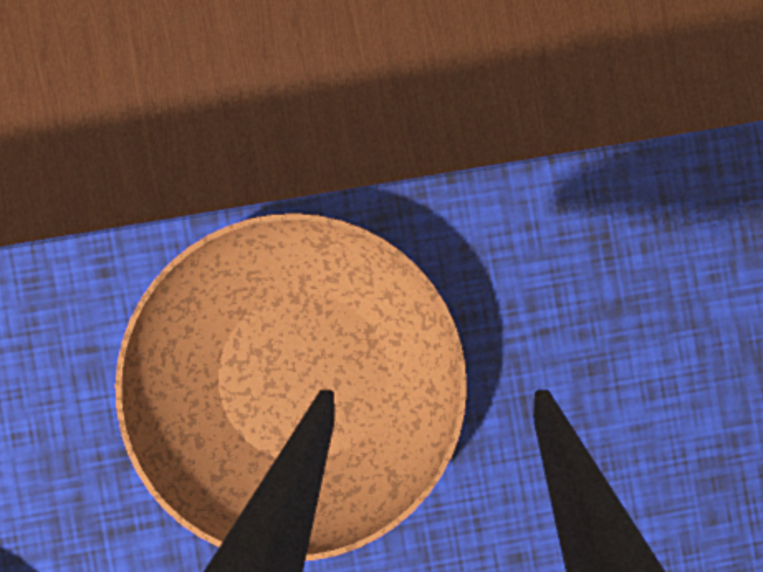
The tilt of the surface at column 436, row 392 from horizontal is 47 deg.
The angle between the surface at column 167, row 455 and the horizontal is 51 deg.
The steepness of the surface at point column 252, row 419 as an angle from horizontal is 0 deg.
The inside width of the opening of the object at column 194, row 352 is 13.1 cm.
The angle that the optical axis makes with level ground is 89 deg.
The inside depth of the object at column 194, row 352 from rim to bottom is 3.1 cm.
